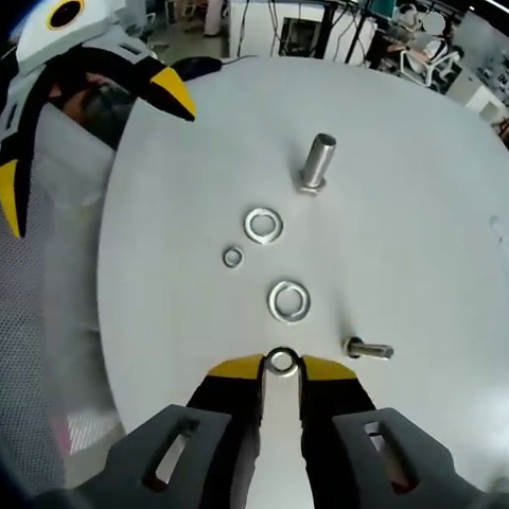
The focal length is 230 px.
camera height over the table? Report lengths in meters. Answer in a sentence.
The lens's height over the table is 0.181 m.

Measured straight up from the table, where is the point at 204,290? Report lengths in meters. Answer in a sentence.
The point at 204,290 is 0.000 m above the table.

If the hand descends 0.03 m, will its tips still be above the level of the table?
Yep

